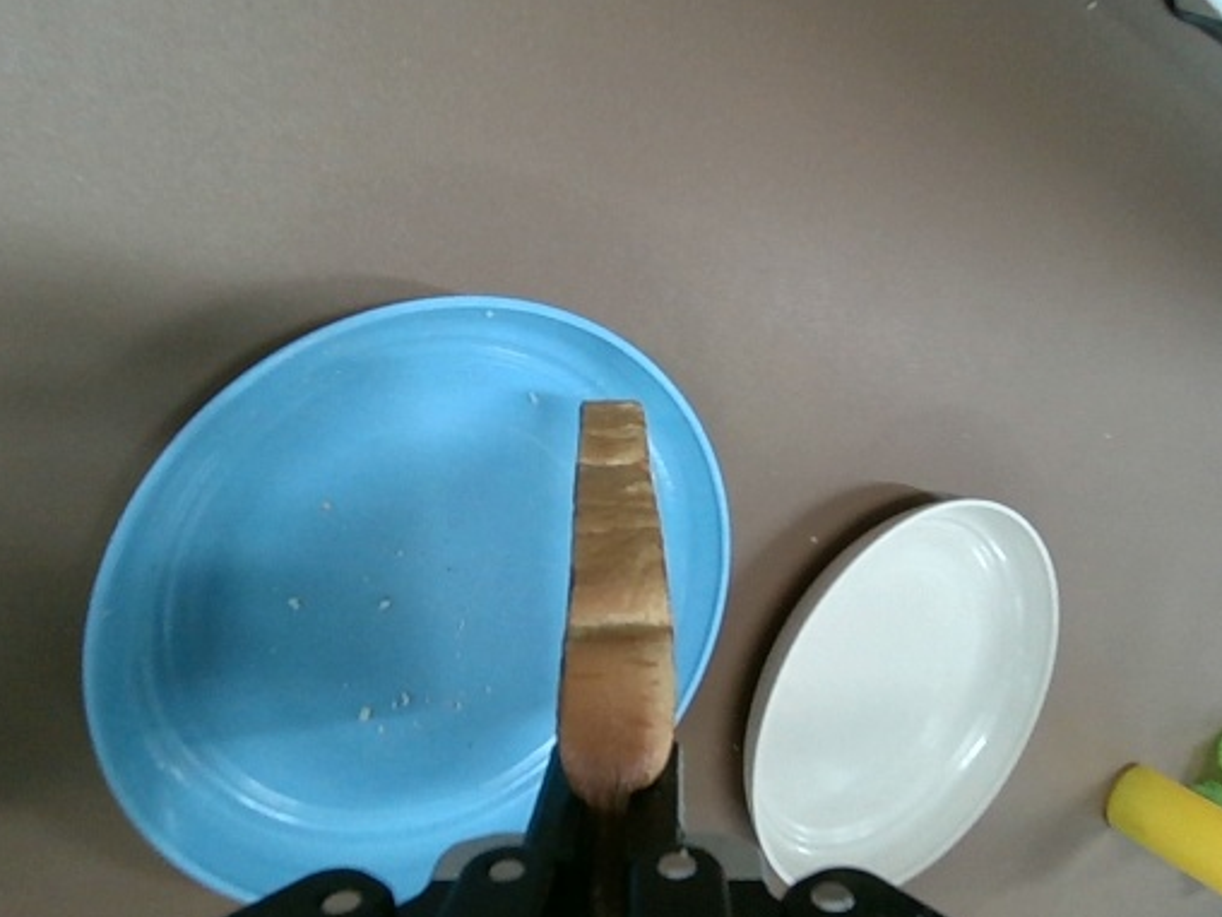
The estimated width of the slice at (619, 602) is 1.5 cm.
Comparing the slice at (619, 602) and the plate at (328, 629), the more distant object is the plate.
